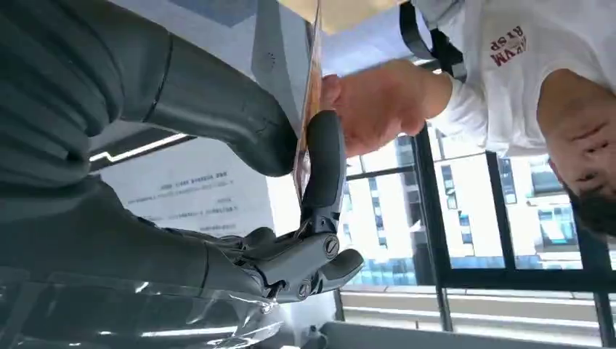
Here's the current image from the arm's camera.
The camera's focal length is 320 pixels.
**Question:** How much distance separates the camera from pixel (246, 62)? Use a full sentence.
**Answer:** Pixel (246, 62) sits 2.60 metres from the camera.

